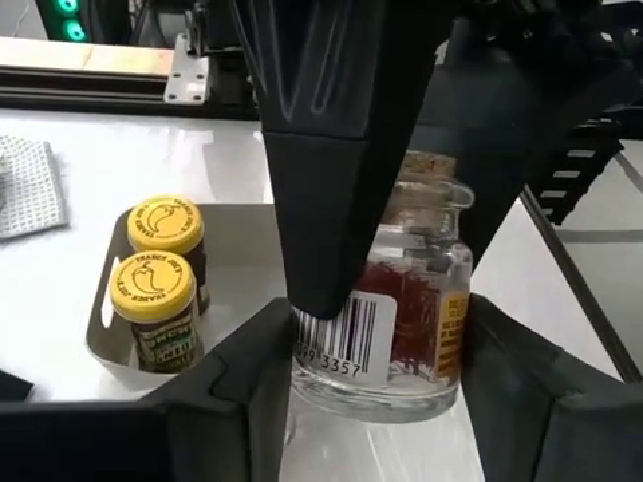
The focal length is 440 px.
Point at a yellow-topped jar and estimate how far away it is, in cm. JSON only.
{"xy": [152, 281], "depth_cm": 26.0}
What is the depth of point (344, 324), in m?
0.086
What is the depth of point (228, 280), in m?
0.400
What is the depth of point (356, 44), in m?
0.066
